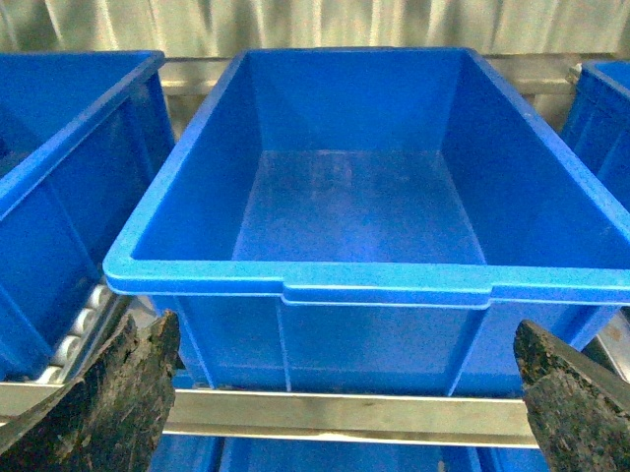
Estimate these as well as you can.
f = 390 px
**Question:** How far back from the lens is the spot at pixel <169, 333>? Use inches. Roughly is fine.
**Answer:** 4

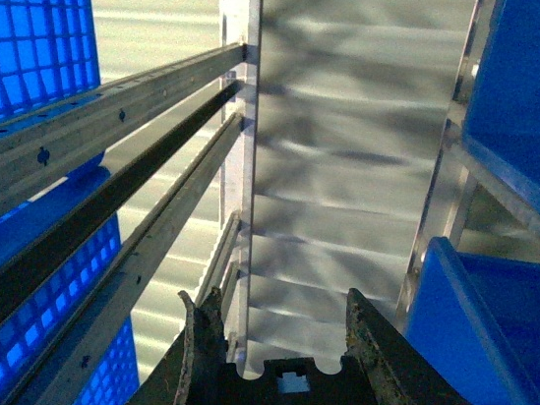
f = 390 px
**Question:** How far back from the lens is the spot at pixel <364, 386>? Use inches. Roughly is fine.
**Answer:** 3

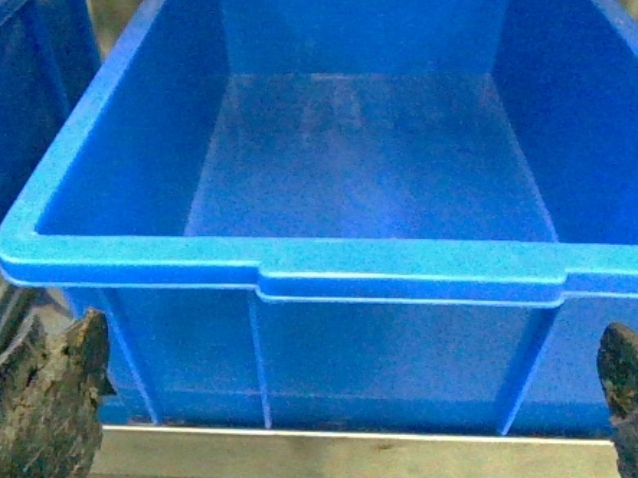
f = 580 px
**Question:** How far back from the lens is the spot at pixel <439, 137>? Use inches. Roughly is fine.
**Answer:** 23

